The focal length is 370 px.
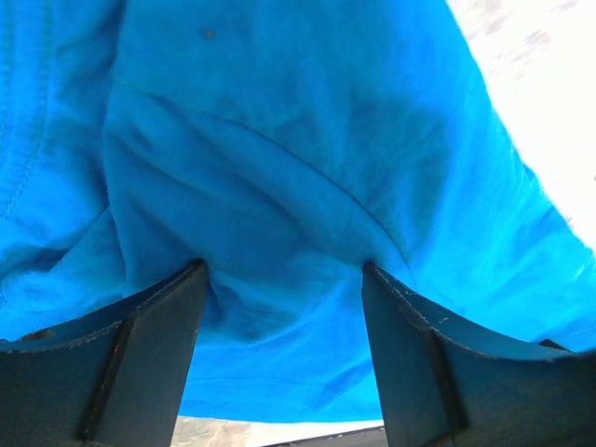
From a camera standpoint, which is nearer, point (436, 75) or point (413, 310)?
point (413, 310)

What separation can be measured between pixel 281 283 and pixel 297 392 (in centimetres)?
10.1

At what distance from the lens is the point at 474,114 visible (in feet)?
0.435

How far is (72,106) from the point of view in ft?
0.354

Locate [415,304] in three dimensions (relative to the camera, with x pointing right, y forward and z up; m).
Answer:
(0.032, 0.097, -0.021)

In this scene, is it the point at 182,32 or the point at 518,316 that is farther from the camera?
the point at 518,316

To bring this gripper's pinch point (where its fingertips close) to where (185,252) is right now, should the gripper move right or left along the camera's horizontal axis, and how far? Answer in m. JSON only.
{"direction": "left", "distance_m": 0.036}

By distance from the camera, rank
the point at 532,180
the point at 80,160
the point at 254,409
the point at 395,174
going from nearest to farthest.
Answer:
the point at 80,160 < the point at 395,174 < the point at 532,180 < the point at 254,409

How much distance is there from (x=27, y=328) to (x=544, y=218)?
24.5 cm

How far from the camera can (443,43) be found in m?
0.113

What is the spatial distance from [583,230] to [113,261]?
259 millimetres

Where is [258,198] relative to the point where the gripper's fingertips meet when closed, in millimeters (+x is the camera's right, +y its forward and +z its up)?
(-8, -14, 28)

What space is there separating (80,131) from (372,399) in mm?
231

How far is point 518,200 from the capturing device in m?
0.171

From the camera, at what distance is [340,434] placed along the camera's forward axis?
358 millimetres

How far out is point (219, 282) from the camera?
151 millimetres

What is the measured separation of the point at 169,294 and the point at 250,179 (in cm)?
4.8

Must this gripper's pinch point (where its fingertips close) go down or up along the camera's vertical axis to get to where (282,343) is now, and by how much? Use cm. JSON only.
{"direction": "down", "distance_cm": 4.0}

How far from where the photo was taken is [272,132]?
122 mm

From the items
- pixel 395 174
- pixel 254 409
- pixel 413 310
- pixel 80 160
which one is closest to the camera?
pixel 413 310

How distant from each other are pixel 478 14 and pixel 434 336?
10.0 cm

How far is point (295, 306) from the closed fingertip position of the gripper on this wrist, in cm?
2.1

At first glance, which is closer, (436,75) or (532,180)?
(436,75)

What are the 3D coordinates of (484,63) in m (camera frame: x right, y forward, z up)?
(0.065, 0.124, 0.056)

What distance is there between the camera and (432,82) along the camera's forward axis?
0.120 metres

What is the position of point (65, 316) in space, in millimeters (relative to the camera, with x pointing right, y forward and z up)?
(-94, 146, -37)

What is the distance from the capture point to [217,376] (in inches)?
7.48
